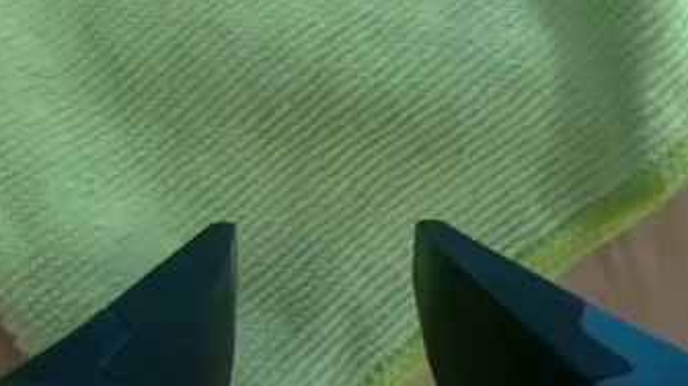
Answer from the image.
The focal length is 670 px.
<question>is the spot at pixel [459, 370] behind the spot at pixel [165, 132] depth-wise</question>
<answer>no</answer>
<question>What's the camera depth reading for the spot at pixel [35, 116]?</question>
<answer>about 4.8 inches</answer>
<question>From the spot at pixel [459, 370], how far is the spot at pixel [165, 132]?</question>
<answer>about 2.7 inches</answer>
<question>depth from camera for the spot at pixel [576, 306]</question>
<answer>about 3.1 inches</answer>
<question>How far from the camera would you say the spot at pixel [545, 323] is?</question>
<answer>about 2.9 inches</answer>
